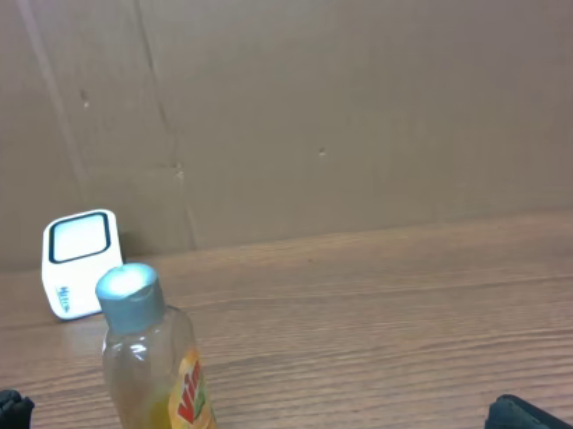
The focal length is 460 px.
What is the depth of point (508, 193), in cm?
59.9
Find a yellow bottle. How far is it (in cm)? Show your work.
Position in the image: (151, 357)
Endpoints: (114, 401), (201, 375)
Span in pixels = sqrt((201 - 114)**2 + (401 - 375)**2) = 91 px
Real span ~ 4.7 cm
Depth = focal length * real span / span in pixels = 460 * 4.7 / 91 = 23.8 cm
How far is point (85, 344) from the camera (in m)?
0.477
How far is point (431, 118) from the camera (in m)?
0.563
